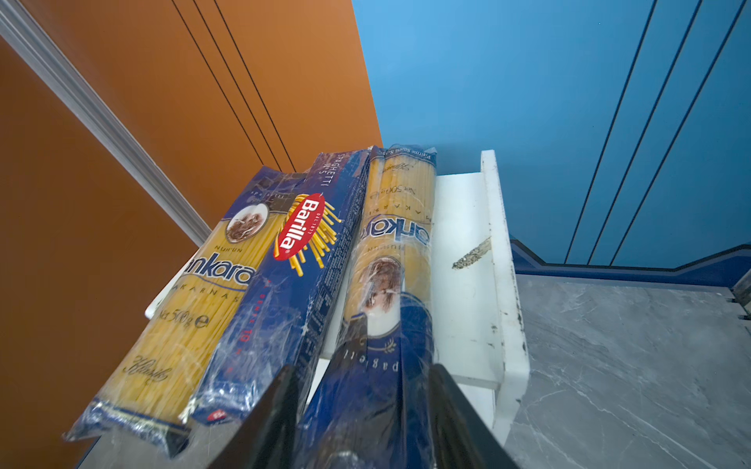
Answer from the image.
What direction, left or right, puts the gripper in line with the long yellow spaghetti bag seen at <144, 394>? left
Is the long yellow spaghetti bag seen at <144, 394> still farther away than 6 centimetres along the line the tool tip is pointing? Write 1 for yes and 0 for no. 0
